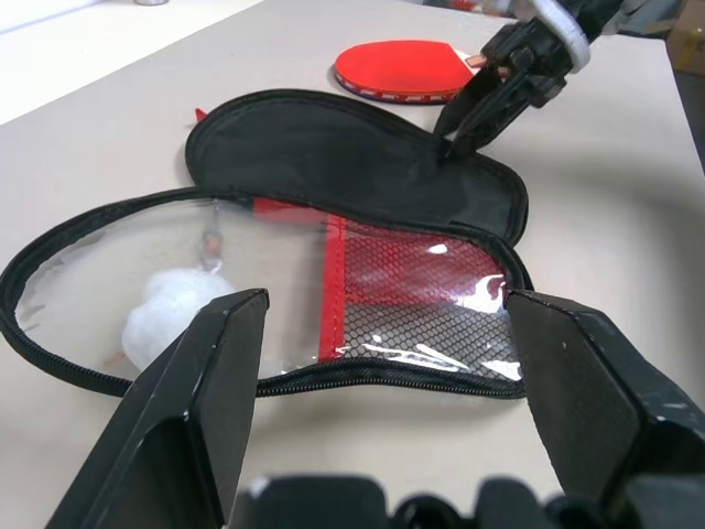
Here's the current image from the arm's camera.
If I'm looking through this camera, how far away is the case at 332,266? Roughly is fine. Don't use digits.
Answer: two hundred thirty-nine millimetres
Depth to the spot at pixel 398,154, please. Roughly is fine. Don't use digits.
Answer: three hundred fifty-six millimetres
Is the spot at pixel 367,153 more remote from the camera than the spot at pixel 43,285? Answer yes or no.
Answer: yes
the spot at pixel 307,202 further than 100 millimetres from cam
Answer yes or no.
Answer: yes
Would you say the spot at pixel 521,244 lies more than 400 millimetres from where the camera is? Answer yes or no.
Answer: no
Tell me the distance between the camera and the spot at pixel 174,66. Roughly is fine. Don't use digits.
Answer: four hundred eighty-two millimetres
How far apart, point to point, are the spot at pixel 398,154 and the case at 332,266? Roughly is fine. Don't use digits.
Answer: one hundred fifty-six millimetres
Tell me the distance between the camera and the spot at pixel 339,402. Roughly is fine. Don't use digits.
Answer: two hundred eight millimetres
